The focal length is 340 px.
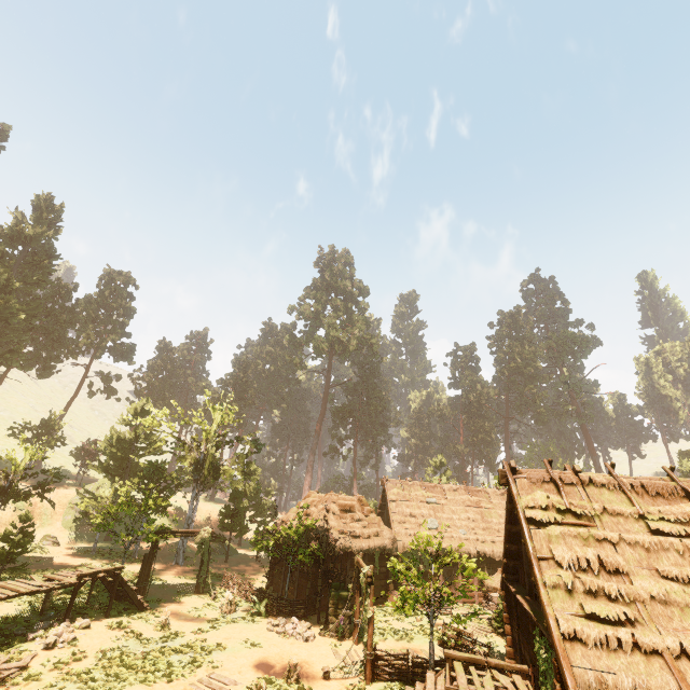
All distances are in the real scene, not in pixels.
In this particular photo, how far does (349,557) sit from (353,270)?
56.4 m

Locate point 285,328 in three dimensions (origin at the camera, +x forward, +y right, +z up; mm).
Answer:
(75312, -13062, 3648)

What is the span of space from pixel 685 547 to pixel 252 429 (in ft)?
225

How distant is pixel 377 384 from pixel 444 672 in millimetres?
61592

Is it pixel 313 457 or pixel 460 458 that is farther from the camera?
pixel 460 458

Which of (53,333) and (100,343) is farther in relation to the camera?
(100,343)

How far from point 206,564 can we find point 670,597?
2360 cm

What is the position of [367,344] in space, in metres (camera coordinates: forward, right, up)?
(65.94, 4.22, 0.10)

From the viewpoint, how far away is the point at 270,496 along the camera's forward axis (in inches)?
1794

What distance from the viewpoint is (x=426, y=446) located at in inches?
2788

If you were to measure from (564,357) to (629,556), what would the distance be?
66108 mm

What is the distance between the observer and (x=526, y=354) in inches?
2547

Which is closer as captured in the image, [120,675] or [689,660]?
[689,660]

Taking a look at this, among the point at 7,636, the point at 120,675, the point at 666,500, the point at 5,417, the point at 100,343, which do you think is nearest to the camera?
the point at 666,500

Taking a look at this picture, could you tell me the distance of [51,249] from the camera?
44031 millimetres

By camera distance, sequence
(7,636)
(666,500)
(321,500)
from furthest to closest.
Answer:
(321,500), (7,636), (666,500)

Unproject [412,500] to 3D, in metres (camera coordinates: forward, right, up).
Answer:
(28.84, 5.63, -13.02)

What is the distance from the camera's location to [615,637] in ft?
25.0

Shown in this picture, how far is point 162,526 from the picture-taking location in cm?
2102

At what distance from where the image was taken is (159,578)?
2333cm

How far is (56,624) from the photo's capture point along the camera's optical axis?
14164 mm

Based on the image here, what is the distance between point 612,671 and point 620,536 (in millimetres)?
3729

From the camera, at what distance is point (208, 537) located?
22.8 m
